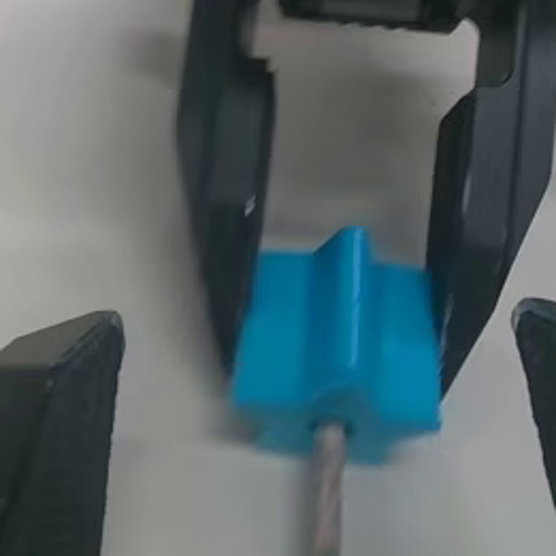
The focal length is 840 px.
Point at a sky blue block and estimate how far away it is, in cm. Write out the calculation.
Pixel: (337, 335)
Endpoints: (239, 345), (437, 345)
Span in pixels = 437 - 239 = 198 px
Real span ~ 3.2 cm
Depth = focal length * real span / span in pixels = 840 * 3.2 / 198 = 13.6 cm
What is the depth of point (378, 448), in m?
0.140
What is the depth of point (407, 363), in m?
0.134
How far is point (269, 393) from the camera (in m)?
0.134
